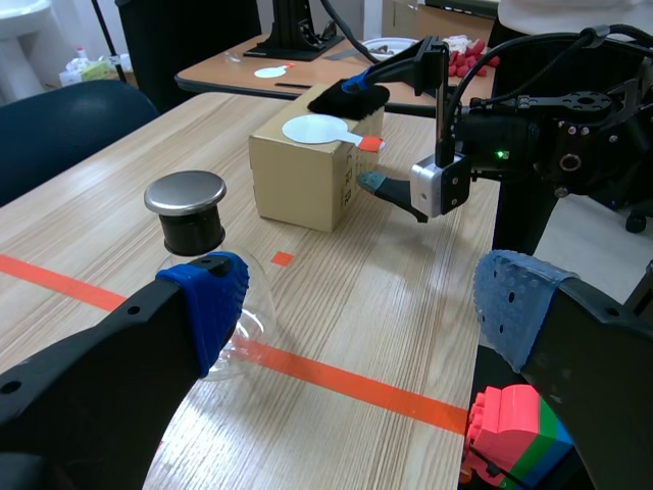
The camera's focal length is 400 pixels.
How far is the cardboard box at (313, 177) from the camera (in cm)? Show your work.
Physical size ≈ 13.3 cm
Endpoints: (270, 119), (341, 215)
Size in pixels = sqrt((341 - 270)^2 + (215 - 119)^2) = 119 px
Depth = focal length * physical size / size in pixels = 400 * 13.3 / 119 = 44.7 cm
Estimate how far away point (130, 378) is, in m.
0.081
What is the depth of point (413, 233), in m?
0.459
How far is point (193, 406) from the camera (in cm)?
30.4
